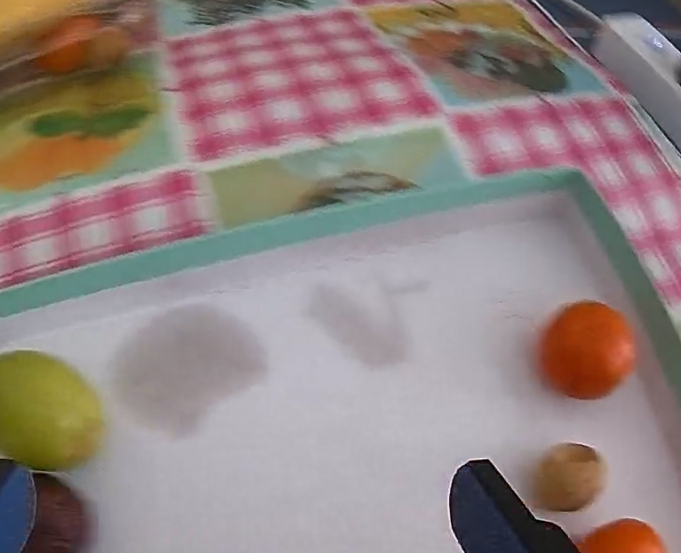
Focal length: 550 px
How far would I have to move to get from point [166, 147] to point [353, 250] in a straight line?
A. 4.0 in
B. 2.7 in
A
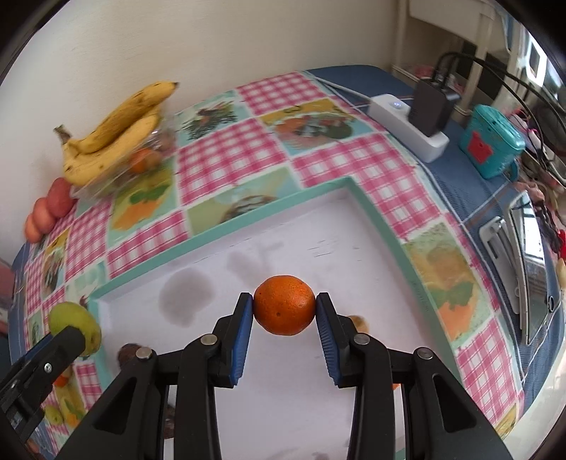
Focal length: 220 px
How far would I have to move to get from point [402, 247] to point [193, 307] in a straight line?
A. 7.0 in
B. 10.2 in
A
